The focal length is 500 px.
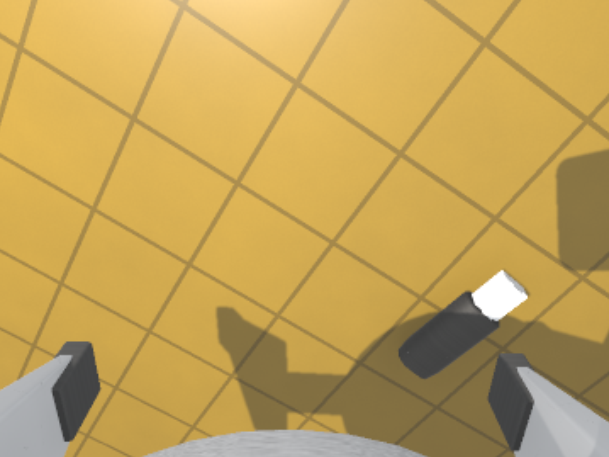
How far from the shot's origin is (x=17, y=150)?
0.189 m

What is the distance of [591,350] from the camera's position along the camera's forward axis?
19.5 centimetres

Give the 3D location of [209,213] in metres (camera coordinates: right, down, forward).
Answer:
(-0.036, -0.005, 0.190)

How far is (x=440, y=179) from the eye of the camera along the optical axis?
6.82 inches

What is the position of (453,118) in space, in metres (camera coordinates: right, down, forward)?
(0.049, -0.036, 0.164)

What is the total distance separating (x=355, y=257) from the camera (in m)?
0.190

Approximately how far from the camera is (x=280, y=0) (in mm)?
156

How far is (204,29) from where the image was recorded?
16.2cm

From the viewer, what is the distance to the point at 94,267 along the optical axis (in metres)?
0.208

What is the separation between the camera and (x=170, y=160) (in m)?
0.183

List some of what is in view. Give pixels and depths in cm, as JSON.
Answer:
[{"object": "plug", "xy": [460, 325], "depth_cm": 18.3}]
